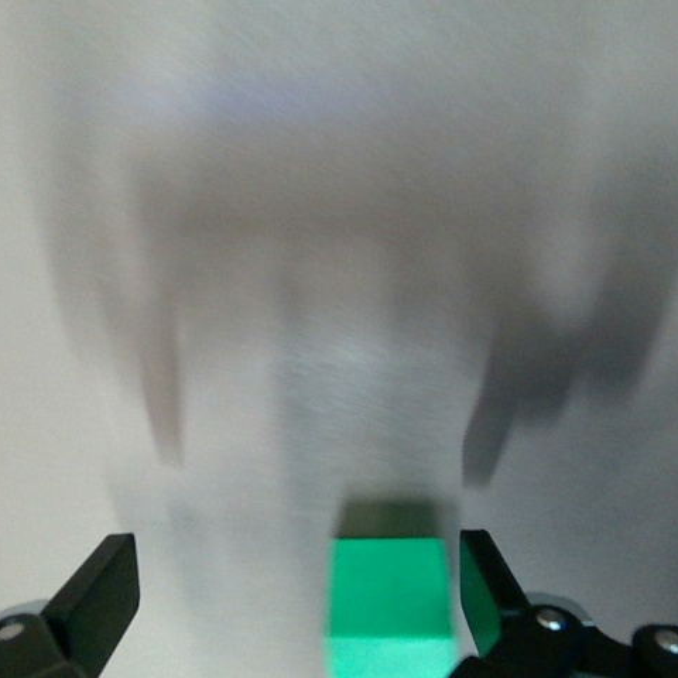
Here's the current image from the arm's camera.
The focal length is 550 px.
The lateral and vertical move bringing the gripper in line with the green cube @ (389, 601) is 1 inch right and 0 inches down.
